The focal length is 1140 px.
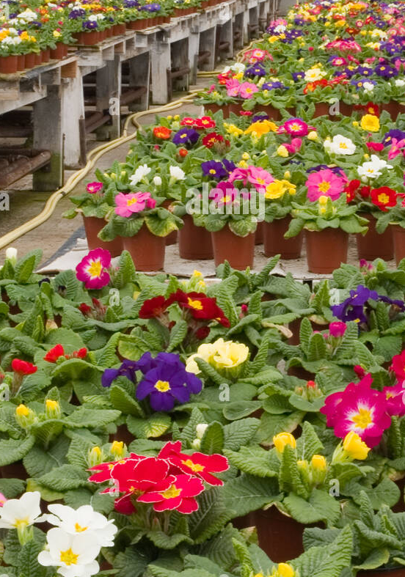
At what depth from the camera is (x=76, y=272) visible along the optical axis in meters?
2.63

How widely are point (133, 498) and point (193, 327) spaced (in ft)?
2.38

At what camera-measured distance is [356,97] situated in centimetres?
477

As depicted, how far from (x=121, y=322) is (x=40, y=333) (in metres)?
0.17

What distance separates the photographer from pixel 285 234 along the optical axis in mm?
3018

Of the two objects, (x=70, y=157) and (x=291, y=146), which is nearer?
(x=291, y=146)

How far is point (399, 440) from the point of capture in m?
1.81

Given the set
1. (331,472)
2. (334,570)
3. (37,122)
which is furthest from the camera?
(37,122)

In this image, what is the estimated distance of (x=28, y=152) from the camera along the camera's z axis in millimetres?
6672

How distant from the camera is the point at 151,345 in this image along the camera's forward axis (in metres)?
2.20

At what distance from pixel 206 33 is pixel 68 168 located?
20.5 feet

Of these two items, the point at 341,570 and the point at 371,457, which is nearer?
the point at 341,570

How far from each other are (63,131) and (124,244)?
378cm

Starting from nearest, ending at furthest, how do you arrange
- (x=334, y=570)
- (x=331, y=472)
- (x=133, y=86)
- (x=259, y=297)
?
(x=334, y=570), (x=331, y=472), (x=259, y=297), (x=133, y=86)

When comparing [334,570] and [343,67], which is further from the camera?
[343,67]

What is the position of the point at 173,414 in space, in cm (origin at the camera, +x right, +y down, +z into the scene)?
(-5, 22, 198)

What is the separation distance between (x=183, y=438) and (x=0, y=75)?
4.10 meters

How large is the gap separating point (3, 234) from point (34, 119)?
1202 mm

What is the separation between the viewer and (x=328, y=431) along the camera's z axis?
6.14 feet

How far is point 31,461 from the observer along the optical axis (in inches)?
71.7

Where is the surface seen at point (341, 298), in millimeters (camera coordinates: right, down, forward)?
(291, 21, 2379)

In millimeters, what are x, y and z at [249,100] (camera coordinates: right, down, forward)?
(196, -792, 4759)

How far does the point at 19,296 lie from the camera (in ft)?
8.23
